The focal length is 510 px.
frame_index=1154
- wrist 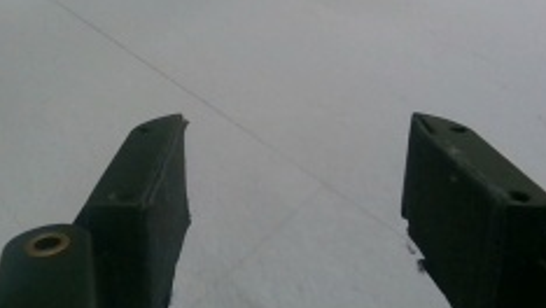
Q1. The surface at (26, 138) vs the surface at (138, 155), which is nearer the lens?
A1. surface at (138, 155)

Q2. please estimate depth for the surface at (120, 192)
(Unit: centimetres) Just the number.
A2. 7.4

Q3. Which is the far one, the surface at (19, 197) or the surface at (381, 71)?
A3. surface at (381, 71)

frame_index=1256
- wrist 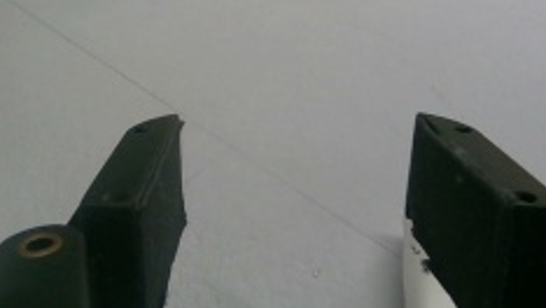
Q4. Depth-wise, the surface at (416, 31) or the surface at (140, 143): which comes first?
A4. surface at (140, 143)

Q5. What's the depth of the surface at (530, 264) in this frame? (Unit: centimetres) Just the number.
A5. 7.3

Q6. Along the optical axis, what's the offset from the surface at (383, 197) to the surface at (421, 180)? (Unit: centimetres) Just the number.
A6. -9.4

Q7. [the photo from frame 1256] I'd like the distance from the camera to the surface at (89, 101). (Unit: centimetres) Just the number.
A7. 22.1

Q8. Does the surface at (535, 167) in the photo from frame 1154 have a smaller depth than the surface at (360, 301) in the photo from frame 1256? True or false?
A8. false

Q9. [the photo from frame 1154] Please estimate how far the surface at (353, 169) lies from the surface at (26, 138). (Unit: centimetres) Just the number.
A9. 14.2

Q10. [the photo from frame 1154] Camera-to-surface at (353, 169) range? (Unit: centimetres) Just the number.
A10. 20.1

